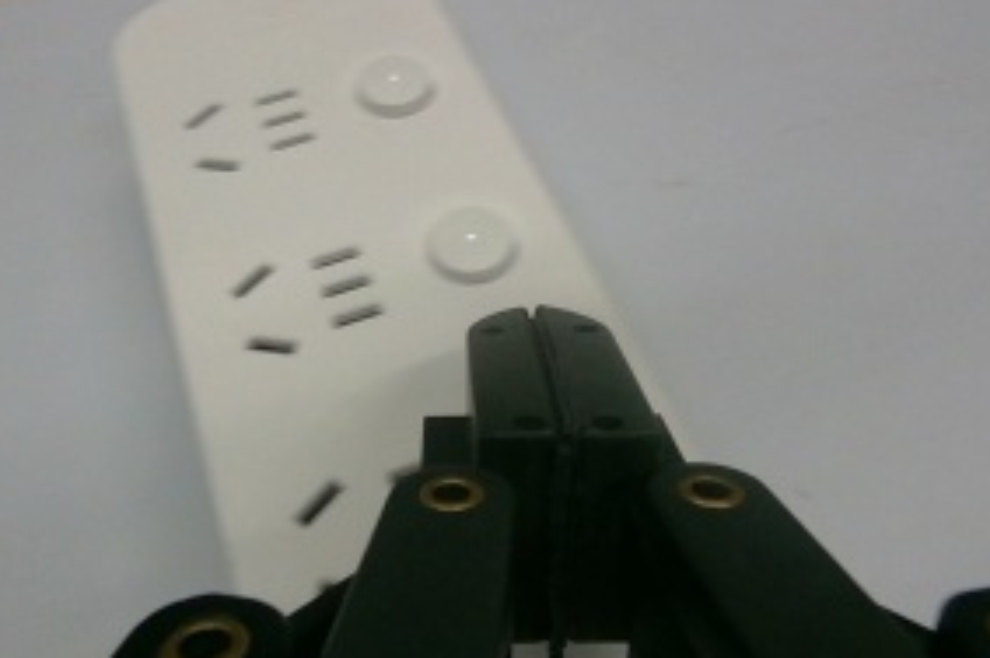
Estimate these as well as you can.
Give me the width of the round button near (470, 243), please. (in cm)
1.5 centimetres

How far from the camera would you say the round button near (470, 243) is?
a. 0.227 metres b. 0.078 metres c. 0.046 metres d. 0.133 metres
d. 0.133 metres

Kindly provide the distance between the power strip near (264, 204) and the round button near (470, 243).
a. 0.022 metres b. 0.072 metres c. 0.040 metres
c. 0.040 metres

